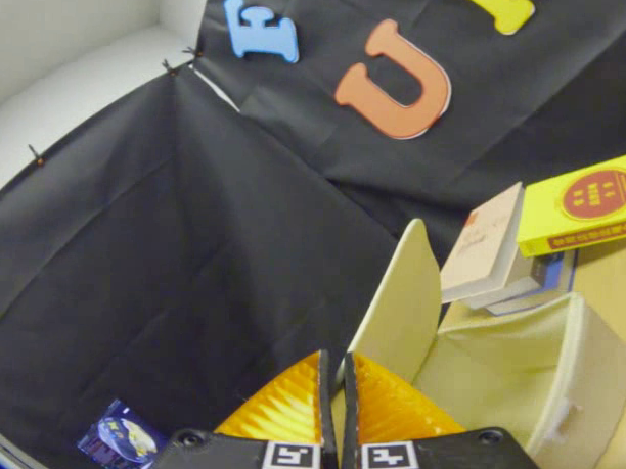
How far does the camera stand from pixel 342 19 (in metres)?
0.692

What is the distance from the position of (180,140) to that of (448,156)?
0.878 meters

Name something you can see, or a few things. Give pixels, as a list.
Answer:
- cream storage box (549, 380)

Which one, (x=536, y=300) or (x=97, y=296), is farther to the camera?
(x=97, y=296)

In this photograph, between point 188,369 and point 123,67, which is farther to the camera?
point 123,67

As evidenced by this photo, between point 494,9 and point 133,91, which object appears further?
point 133,91

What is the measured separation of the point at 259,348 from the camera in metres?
0.984

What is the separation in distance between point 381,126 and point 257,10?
1.969 ft

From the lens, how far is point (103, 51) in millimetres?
1273

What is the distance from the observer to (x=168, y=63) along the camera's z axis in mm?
1113

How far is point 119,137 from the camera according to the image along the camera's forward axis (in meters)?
0.959

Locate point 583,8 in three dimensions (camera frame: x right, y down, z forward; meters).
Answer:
(0.532, -0.513, 0.315)

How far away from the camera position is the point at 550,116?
22.06 inches

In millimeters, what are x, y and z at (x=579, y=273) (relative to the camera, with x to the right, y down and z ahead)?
(424, 86, 400)

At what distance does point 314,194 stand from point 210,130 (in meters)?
0.458

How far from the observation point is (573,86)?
1.544ft

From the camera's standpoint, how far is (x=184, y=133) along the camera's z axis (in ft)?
3.458

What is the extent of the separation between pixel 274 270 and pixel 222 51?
35.96 inches
